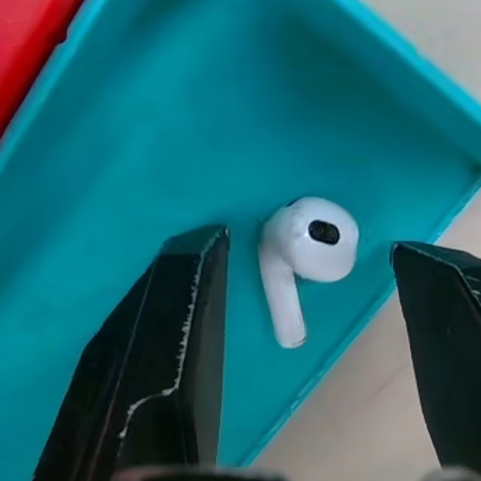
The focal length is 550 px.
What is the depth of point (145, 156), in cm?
10.9
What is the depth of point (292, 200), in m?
0.11
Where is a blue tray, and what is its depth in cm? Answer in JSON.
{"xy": [220, 85], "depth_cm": 10.7}
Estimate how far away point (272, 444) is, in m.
0.13
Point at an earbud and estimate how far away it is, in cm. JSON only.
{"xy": [311, 239], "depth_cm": 10.3}
